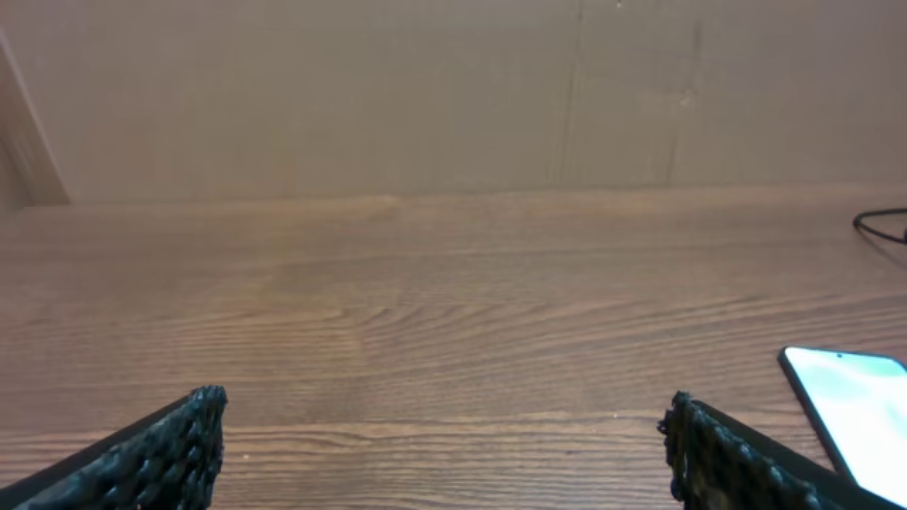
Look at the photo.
<question>How far off is the phone from the hand's fingertips? Tell me briefly.</question>
<answer>33.8 cm from the fingertips.</answer>
